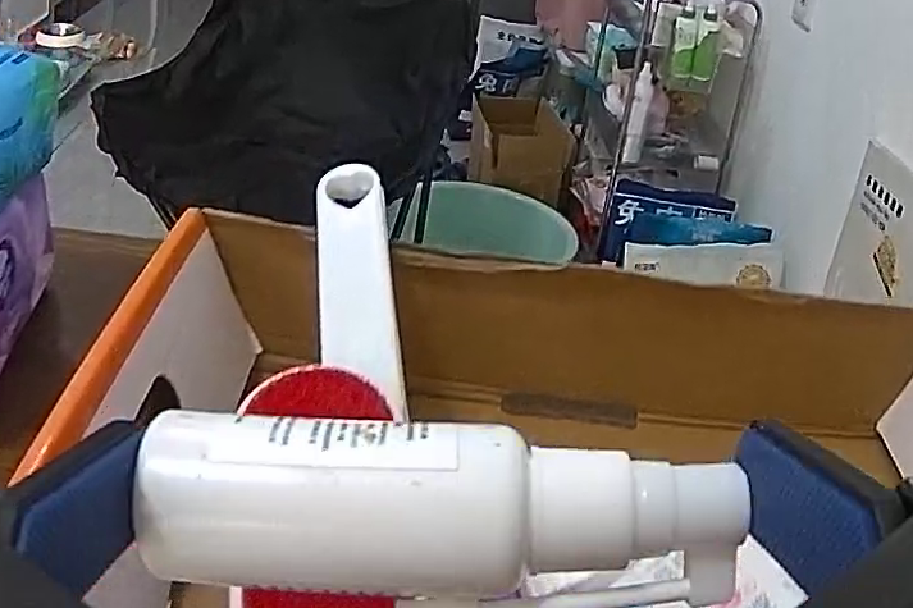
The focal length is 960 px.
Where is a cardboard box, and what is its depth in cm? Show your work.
Pixel: (521, 146)
Endpoints: (476, 132), (569, 160)
Size in pixels = sqrt((569 - 476)**2 + (160 - 132)**2) = 97 px
True size ~ 22.3 cm
Depth = focal length * true size / size in pixels = 960 * 22.3 / 97 = 220.7 cm
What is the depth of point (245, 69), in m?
1.618
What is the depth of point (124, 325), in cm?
28.3
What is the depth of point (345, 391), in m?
0.289
